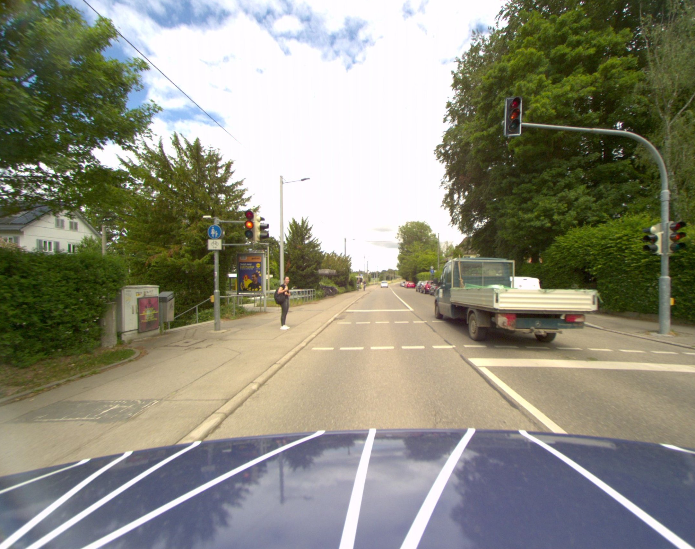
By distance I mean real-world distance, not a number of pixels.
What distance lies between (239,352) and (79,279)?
3.36 meters

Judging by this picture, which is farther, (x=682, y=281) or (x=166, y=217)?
(x=166, y=217)

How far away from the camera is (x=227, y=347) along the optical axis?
772 cm

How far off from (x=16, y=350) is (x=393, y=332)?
7.99 metres

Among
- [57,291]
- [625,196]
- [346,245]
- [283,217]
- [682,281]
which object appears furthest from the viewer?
[346,245]

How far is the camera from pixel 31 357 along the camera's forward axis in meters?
5.54

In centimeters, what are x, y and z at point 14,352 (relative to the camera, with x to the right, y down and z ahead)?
(-535, 127, 523)

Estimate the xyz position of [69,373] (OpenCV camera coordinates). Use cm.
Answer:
(-485, 176, 558)

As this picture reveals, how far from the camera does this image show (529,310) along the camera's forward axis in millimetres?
4425

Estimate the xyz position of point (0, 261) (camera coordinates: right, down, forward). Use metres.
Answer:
(-6.00, -0.22, 5.69)

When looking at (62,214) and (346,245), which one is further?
(346,245)

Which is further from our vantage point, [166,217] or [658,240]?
[166,217]

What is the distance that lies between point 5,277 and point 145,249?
6657 mm

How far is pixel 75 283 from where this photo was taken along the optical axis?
20.5 ft

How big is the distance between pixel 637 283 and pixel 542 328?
29.8 ft

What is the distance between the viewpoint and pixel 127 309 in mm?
7655

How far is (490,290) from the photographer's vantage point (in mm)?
7693

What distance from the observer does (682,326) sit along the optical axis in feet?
27.6

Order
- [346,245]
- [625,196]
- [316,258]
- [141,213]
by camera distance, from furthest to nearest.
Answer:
[346,245], [316,258], [625,196], [141,213]

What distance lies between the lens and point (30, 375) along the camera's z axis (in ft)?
17.9

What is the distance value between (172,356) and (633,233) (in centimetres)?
1536

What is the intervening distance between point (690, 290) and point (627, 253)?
232cm

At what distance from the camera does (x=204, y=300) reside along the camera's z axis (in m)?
12.8
